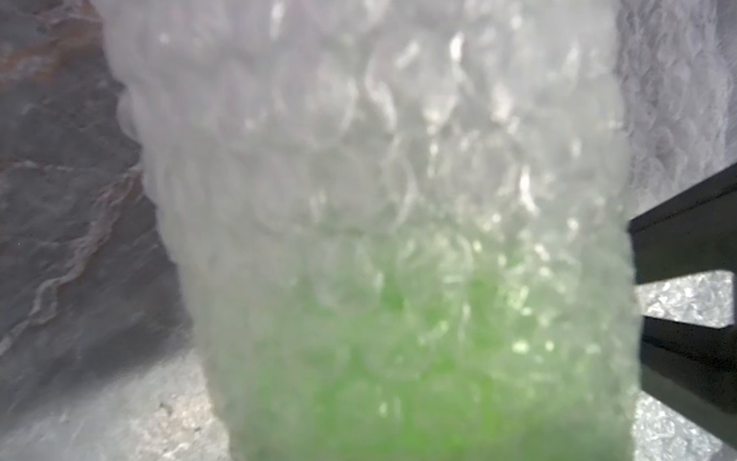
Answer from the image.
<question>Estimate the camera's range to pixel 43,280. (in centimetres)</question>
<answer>11.1cm</answer>
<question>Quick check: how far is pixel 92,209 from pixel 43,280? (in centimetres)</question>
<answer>2.0cm</answer>
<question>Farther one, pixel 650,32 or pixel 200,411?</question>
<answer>pixel 650,32</answer>
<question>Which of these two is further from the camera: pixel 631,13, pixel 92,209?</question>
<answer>pixel 631,13</answer>
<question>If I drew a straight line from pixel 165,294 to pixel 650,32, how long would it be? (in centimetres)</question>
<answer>18.3cm</answer>
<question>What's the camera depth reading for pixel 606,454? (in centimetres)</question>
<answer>7.5cm</answer>
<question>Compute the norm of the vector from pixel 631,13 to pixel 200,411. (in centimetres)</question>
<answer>18.9cm</answer>
